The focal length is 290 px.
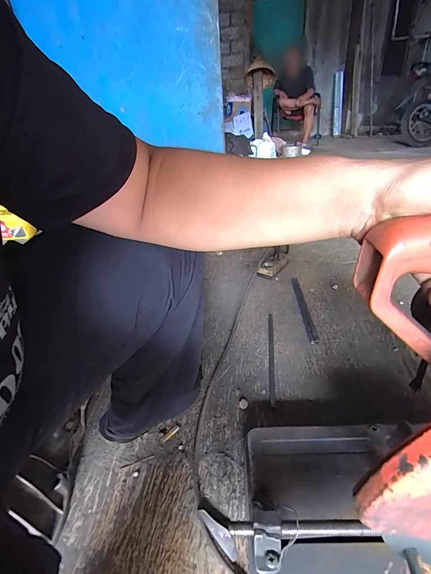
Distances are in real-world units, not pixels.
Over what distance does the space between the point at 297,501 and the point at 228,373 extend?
32.2cm

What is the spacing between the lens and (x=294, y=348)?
0.762 meters

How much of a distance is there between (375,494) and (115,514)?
480 millimetres

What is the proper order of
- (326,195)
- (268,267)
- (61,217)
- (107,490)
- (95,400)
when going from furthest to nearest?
1. (268,267)
2. (95,400)
3. (107,490)
4. (61,217)
5. (326,195)

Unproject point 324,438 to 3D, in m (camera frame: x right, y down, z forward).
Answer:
(0.186, 0.258, 0.503)

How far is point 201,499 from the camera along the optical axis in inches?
14.72

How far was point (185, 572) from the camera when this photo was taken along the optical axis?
1.404 feet

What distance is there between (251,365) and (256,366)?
0.46 inches

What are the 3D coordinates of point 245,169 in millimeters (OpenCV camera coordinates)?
(25, -100, 250)

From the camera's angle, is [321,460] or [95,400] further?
[95,400]

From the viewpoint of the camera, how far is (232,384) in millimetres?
695

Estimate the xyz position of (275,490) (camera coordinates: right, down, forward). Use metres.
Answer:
(0.090, 0.306, 0.442)

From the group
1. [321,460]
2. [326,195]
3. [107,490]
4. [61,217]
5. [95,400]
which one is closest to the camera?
[326,195]

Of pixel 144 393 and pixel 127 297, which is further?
pixel 144 393

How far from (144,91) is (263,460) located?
1.585m

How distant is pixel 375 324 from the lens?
0.809 metres

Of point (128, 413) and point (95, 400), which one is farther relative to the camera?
point (95, 400)

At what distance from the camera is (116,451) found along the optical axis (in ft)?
1.920

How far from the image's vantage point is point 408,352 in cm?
72.0

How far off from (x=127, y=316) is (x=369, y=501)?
30.4cm

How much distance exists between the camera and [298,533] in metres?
0.376

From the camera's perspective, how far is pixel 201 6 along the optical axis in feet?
4.011

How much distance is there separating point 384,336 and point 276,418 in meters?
0.386
